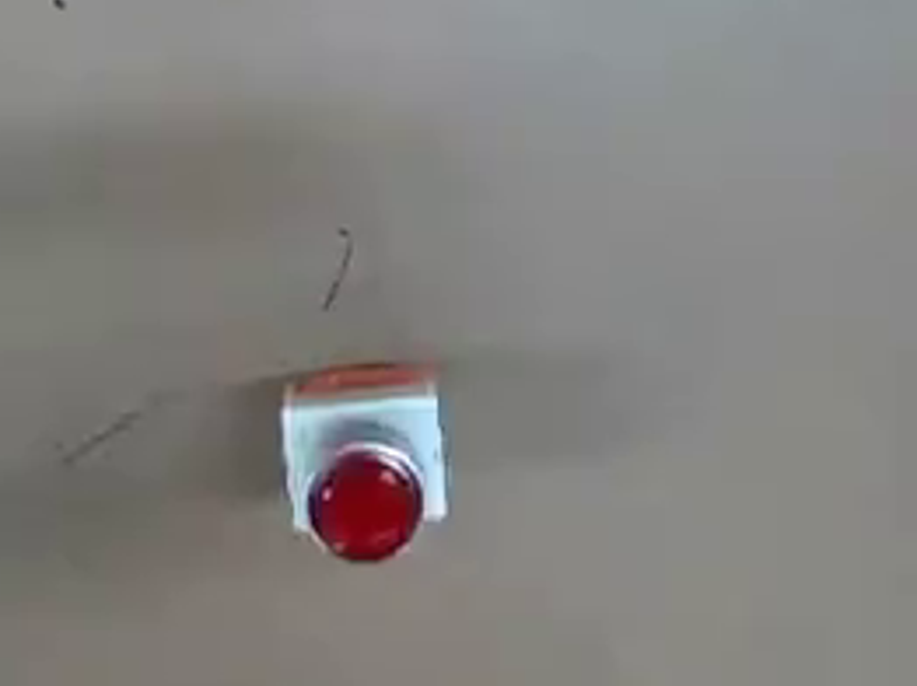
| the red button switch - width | 0.024 metres |
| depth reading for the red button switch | 0.287 metres |
